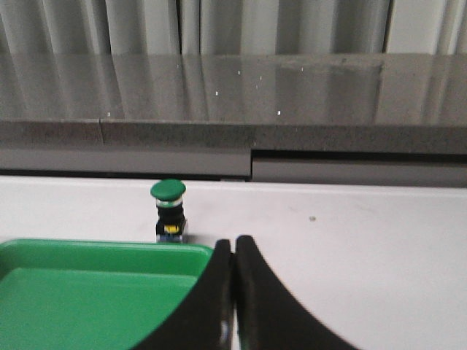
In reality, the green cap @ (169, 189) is 36 millimeters wide.
